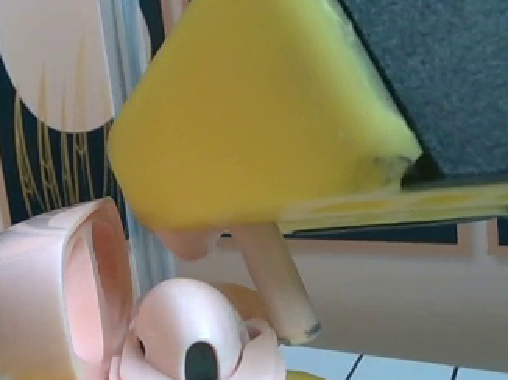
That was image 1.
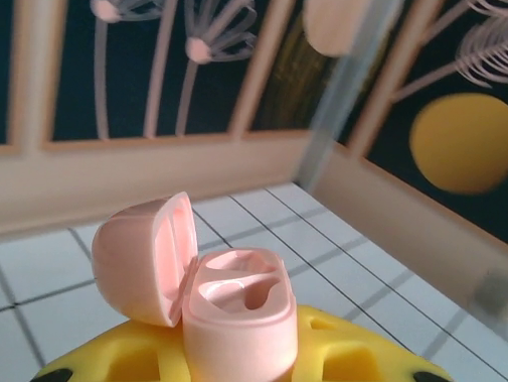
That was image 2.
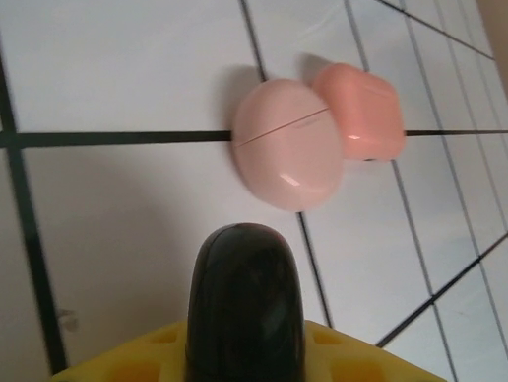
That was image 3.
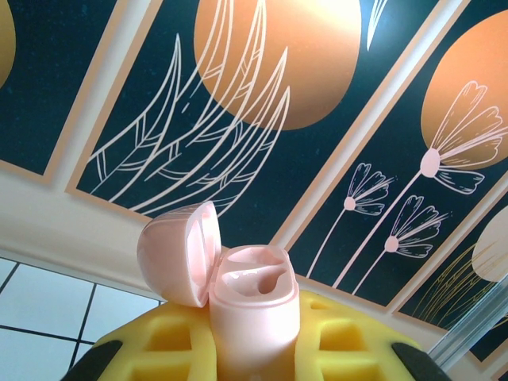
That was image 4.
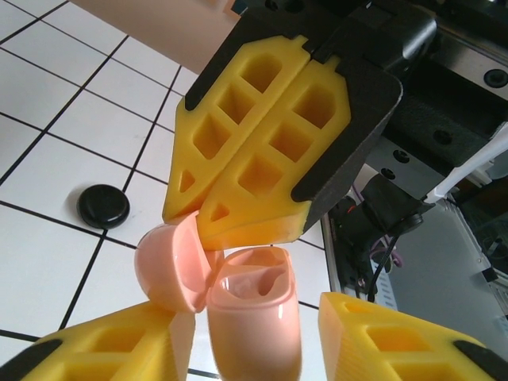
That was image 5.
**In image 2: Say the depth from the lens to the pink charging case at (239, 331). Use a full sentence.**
From the lens, the pink charging case at (239, 331) is about 63 millimetres away.

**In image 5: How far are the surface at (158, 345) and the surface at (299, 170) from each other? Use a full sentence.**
Going straight from the surface at (158, 345) to the surface at (299, 170) covers 53 millimetres.

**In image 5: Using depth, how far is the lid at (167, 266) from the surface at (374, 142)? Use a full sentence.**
A string stretched from the lid at (167, 266) to the surface at (374, 142) would measure 65 millimetres.

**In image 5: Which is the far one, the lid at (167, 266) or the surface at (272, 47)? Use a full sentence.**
Measured from the camera, the farther of the lid at (167, 266) and the surface at (272, 47) is the surface at (272, 47).

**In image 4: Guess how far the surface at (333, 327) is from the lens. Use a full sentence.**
The depth of the surface at (333, 327) is 71 millimetres.

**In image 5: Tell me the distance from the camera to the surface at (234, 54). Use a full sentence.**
Along the camera's viewing axis, the surface at (234, 54) is 94 millimetres out.

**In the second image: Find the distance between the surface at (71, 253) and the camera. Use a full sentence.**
Measured from the camera, the surface at (71, 253) is 486 millimetres away.

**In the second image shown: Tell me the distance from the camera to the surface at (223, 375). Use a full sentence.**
Measured from the camera, the surface at (223, 375) is 65 millimetres away.

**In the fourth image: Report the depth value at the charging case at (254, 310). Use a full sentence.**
The z-distance from the camera to the charging case at (254, 310) is 62 millimetres.

